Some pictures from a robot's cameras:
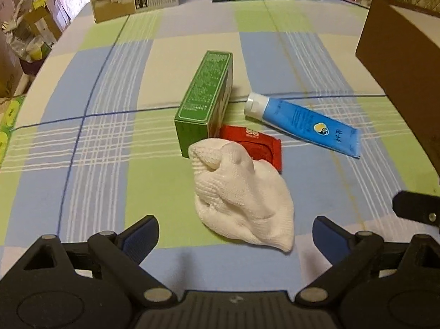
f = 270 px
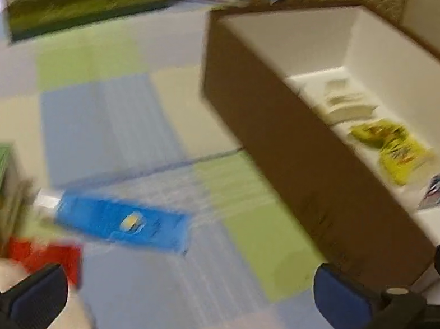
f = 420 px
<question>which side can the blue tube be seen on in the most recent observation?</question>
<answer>Left.</answer>
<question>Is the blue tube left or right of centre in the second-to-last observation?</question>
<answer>Right.</answer>
